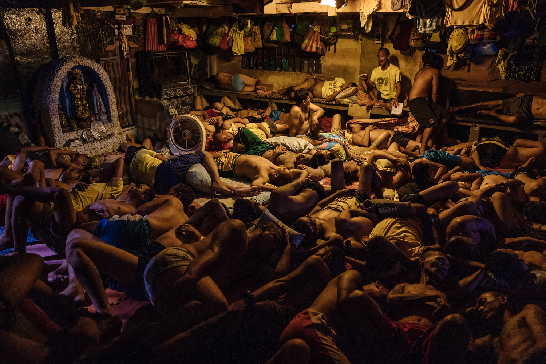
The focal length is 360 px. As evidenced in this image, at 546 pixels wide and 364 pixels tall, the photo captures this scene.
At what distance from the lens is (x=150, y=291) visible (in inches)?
110

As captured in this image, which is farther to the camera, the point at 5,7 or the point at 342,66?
the point at 342,66

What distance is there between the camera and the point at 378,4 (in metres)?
6.53

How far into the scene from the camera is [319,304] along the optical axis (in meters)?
2.75

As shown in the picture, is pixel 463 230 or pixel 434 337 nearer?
pixel 434 337

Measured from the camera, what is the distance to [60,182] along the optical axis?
16.5 feet

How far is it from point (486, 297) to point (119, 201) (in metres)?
3.89

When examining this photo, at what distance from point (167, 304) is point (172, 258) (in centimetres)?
35

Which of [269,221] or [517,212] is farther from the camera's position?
[517,212]

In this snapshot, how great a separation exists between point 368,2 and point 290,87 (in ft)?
10.8

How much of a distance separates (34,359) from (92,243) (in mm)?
952

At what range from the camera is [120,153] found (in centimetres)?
757

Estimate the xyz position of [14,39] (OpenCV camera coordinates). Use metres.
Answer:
(-4.24, -2.34, 5.86)

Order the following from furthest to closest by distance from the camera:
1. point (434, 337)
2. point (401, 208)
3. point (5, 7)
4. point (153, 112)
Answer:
point (153, 112) → point (5, 7) → point (401, 208) → point (434, 337)

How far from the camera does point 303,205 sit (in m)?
4.29

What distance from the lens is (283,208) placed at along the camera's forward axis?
4.12m

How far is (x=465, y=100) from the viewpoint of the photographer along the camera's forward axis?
8180 millimetres

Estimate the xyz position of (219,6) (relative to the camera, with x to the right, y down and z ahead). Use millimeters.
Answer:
(-1109, -3660, 7414)

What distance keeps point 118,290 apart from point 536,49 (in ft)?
28.0

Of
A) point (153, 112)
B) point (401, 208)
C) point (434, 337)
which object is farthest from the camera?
point (153, 112)

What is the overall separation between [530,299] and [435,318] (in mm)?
886

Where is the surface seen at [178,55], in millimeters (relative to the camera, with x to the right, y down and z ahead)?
(-2461, -3305, 9289)

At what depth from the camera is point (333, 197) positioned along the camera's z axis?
179 inches
